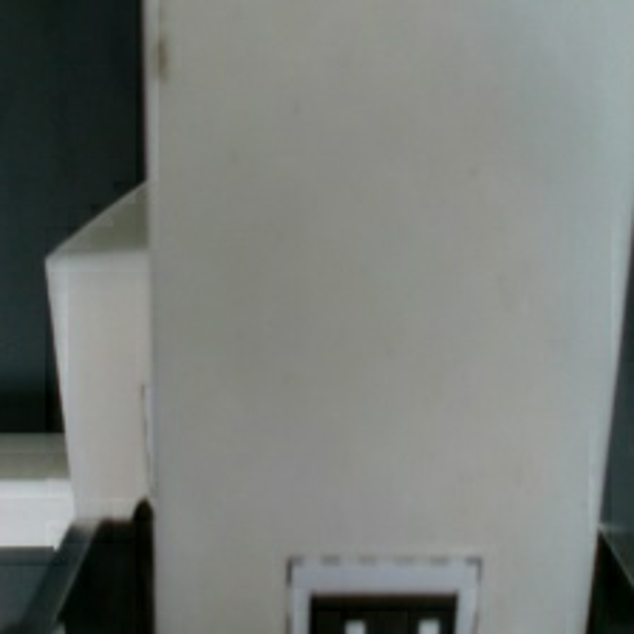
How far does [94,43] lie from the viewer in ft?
0.69

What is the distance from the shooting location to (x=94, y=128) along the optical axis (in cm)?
21.6

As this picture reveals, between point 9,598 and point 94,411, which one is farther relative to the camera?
point 9,598

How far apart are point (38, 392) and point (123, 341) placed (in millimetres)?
174

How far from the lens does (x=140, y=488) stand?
10.1cm

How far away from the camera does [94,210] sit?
22.2 centimetres

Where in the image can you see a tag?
(377,601)

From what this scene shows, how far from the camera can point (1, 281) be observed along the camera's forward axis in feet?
0.74

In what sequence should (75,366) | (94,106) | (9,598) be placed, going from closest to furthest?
(75,366), (94,106), (9,598)

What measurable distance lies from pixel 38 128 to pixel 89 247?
153 mm

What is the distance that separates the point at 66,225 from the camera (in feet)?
0.73

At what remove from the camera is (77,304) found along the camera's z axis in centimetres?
9.3

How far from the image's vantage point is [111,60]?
212 millimetres

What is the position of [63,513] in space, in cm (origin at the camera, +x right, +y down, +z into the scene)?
(-12.0, 5.3, 21.0)

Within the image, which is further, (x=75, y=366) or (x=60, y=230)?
(x=60, y=230)

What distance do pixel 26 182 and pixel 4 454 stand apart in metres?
0.08

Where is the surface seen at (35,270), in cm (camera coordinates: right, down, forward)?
(-14.3, -1.2, 22.5)
